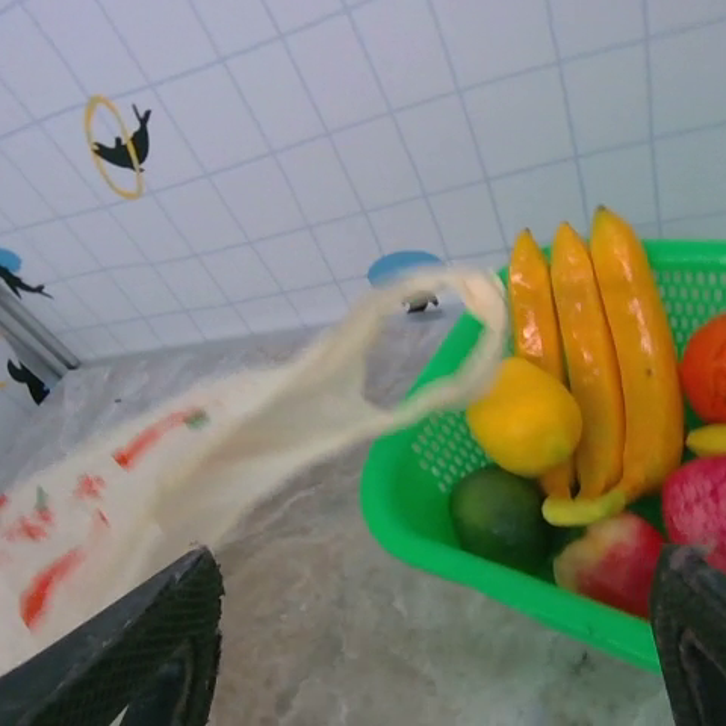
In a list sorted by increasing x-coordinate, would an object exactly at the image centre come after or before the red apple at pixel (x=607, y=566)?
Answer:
before
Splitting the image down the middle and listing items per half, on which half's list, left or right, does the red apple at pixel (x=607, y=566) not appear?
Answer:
left
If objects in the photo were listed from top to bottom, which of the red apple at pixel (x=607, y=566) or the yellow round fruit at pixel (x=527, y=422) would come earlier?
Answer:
the yellow round fruit
